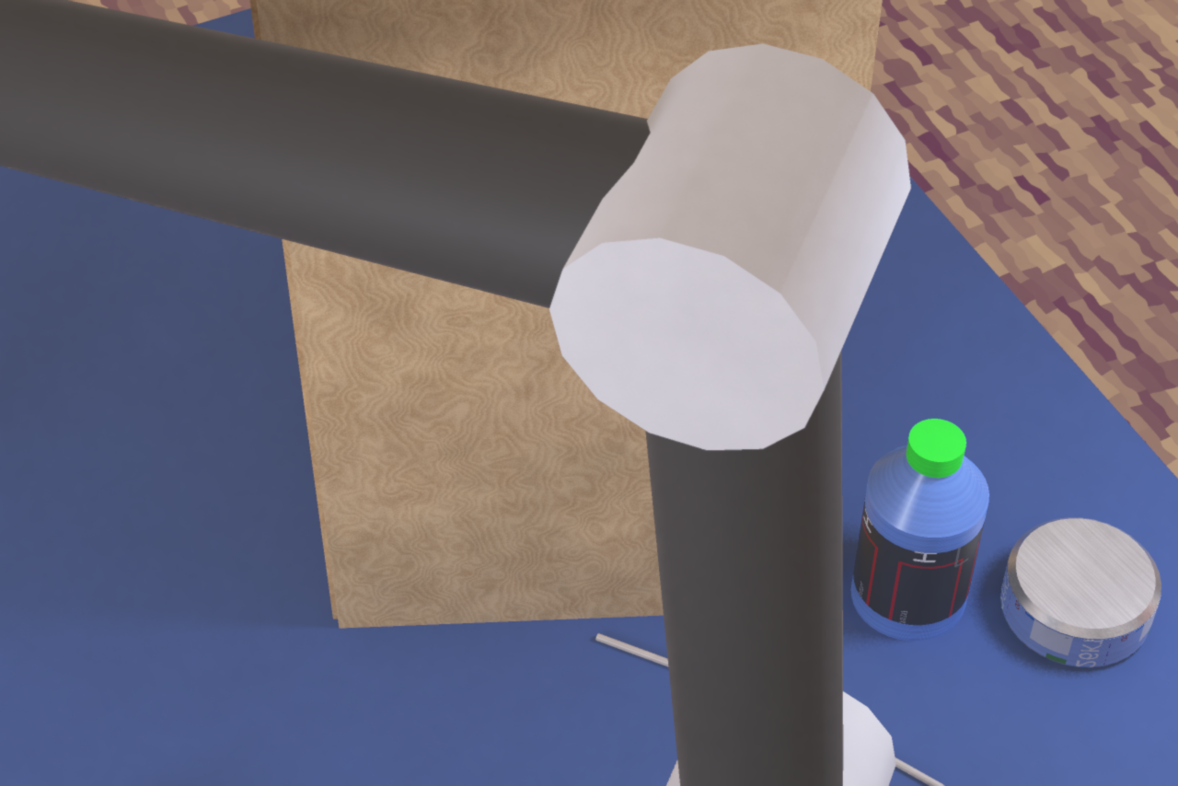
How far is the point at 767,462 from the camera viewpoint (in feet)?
2.523

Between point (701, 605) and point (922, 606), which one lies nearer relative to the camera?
point (701, 605)

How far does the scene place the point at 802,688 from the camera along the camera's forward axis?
870 millimetres

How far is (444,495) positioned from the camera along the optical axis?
1.159 metres

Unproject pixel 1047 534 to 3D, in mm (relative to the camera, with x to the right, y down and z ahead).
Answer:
(259, 80, 1244)

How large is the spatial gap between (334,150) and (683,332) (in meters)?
0.157

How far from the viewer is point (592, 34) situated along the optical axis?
36.87 inches

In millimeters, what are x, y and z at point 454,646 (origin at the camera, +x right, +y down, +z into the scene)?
(-75, 142, 1233)

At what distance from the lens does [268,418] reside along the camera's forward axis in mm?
1346

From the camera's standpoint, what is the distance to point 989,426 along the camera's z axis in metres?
1.345

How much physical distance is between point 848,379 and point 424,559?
12.57 inches

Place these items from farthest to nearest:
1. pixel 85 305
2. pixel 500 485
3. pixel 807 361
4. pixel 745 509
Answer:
pixel 85 305 → pixel 500 485 → pixel 745 509 → pixel 807 361

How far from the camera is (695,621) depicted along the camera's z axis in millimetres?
845

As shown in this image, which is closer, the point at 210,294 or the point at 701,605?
the point at 701,605

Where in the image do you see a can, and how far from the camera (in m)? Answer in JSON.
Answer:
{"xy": [1080, 592], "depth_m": 1.217}

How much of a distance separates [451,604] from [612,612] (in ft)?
0.299

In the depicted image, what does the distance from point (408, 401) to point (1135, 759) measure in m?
0.438

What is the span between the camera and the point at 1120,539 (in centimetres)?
124.2
